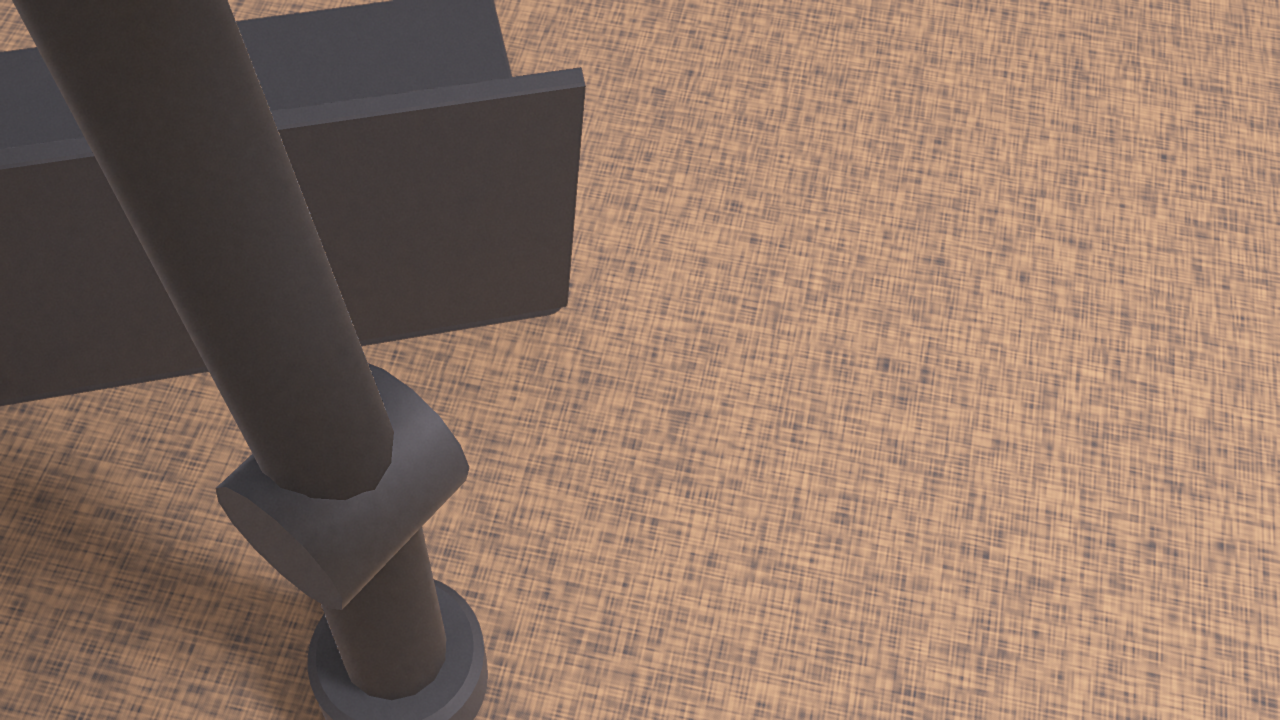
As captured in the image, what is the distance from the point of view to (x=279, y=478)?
423 mm

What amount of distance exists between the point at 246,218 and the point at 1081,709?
0.431 meters

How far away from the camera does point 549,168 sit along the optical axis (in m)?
0.566

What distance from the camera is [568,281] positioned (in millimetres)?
678

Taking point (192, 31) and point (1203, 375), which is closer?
point (192, 31)

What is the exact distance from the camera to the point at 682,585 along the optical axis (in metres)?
0.635

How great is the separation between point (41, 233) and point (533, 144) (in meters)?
0.186

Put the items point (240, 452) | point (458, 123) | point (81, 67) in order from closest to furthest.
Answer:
point (81, 67) < point (458, 123) < point (240, 452)

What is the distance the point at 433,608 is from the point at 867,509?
224 mm

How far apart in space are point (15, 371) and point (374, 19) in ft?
0.953

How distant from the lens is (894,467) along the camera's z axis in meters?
0.672

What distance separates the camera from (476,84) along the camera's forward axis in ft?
1.668

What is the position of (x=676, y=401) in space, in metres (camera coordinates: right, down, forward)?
(0.018, 0.020, 0.688)

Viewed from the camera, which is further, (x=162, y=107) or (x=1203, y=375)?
(x=1203, y=375)

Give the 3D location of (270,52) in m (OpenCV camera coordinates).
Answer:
(-0.206, -0.171, 0.791)

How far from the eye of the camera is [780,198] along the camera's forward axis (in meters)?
0.760

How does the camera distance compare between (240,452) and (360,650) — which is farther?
(240,452)

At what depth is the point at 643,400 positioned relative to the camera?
0.688 m

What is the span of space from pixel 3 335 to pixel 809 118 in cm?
42.9

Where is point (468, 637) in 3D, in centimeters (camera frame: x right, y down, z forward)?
(-7.0, 11.3, 58.2)

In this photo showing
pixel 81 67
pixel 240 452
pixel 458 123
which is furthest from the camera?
pixel 240 452

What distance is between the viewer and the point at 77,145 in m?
0.488

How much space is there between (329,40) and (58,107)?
14.9 centimetres
